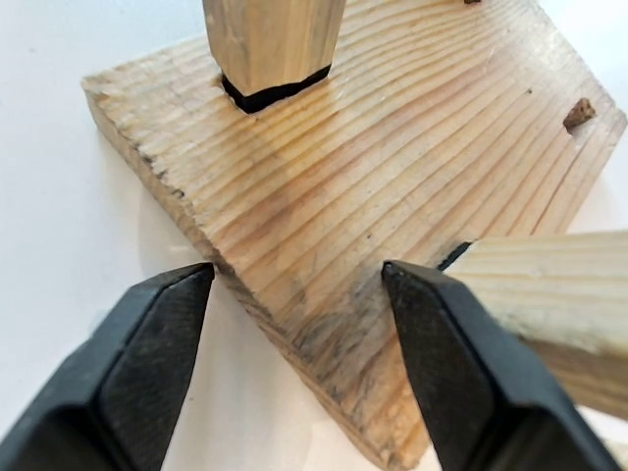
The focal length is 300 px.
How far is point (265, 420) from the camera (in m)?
0.101
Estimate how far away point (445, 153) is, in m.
0.131
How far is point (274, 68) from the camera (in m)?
0.096
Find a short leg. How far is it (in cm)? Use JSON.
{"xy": [276, 38], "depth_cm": 8.7}
